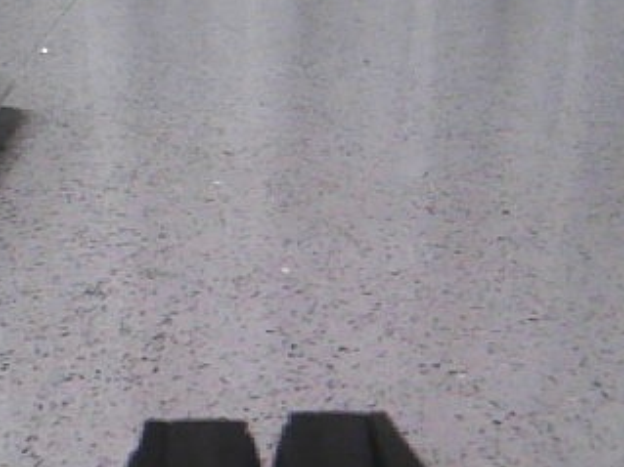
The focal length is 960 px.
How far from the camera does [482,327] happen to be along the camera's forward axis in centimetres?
31.4

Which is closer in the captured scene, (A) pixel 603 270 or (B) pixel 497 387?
(B) pixel 497 387

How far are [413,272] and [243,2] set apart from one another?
0.400 meters

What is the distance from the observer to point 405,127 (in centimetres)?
47.3

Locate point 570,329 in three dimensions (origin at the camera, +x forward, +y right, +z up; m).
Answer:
(0.315, 0.082, -0.031)

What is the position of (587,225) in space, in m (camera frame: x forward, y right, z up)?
(0.384, 0.106, 0.003)

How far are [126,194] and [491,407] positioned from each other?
18.2 cm

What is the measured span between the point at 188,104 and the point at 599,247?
0.222 metres

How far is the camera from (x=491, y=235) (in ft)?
1.223

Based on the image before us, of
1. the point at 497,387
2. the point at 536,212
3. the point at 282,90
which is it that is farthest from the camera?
the point at 282,90

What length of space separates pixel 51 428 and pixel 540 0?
1.862 feet

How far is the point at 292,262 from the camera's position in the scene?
0.346 m

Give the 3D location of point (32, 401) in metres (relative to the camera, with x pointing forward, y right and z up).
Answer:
(0.266, -0.078, -0.047)

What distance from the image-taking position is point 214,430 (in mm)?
99

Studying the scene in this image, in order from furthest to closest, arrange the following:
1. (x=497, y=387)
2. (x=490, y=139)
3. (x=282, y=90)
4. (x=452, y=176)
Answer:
(x=282, y=90) > (x=490, y=139) > (x=452, y=176) > (x=497, y=387)

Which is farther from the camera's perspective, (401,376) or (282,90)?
(282,90)

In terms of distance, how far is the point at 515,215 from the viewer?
39.0cm

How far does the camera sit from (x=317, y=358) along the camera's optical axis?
0.961 ft

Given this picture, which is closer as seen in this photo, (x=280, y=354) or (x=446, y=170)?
(x=280, y=354)

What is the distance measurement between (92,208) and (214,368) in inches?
4.72

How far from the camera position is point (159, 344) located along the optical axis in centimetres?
29.4

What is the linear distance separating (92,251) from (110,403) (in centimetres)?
9.1

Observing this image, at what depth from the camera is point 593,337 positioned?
31.2 cm
